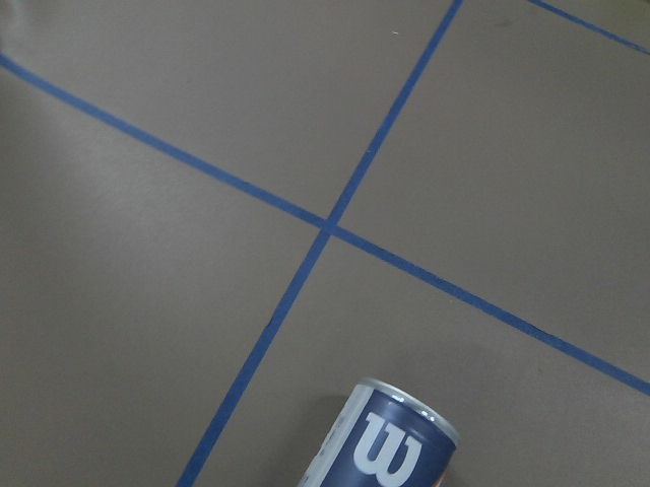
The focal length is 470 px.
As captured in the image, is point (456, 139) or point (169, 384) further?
point (456, 139)

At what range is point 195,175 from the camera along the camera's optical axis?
40.7cm

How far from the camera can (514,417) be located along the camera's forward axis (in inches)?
14.10

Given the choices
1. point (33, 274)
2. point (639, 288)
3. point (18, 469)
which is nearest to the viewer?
point (18, 469)

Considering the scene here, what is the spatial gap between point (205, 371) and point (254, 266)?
0.089 m

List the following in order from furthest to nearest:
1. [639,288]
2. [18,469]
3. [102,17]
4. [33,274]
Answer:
1. [102,17]
2. [639,288]
3. [33,274]
4. [18,469]

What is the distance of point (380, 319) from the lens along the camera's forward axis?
37.6cm

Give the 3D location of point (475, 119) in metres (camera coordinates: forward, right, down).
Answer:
(0.473, 0.151, -0.127)

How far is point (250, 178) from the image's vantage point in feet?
1.356

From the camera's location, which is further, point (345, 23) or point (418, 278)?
point (345, 23)

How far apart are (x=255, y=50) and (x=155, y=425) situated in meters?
0.356

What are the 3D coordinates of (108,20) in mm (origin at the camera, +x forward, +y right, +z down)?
(466, -215, -223)

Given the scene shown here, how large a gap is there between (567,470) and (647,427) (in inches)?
3.16

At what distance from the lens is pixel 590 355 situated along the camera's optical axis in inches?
15.19

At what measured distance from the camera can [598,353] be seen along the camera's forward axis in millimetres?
388

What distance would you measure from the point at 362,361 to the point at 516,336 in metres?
0.131

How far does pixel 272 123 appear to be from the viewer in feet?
1.442

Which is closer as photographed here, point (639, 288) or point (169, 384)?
point (169, 384)

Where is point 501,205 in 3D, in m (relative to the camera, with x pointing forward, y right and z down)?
(0.434, 0.162, -0.037)

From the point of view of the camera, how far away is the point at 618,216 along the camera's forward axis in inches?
17.53

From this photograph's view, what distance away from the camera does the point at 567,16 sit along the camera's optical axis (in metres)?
0.559

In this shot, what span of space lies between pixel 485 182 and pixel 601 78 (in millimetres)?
216

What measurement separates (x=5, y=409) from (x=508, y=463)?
0.355m
